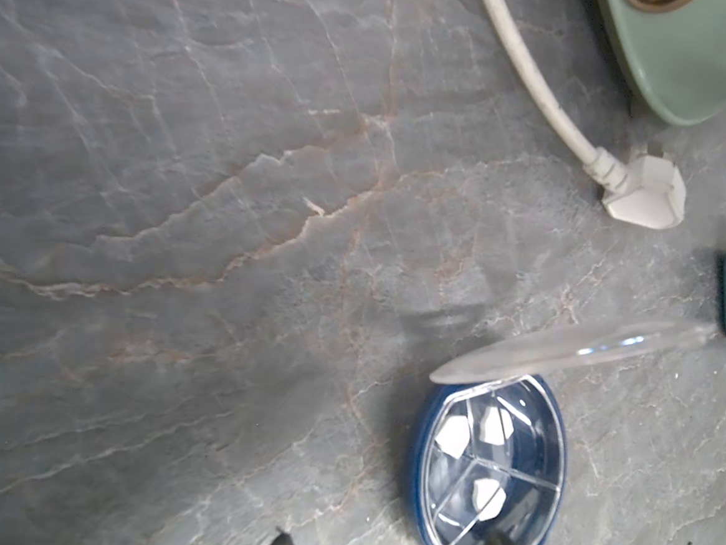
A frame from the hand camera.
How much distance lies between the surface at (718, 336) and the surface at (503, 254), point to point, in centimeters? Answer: About 19.2 centimeters apart.
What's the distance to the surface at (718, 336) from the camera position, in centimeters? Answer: Its depth is about 25.2 centimeters.
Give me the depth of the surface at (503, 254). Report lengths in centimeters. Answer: Somewhere near 17.4 centimeters.
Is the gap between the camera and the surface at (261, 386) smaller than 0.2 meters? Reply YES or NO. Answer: YES
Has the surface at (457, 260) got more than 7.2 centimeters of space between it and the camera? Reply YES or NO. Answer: YES
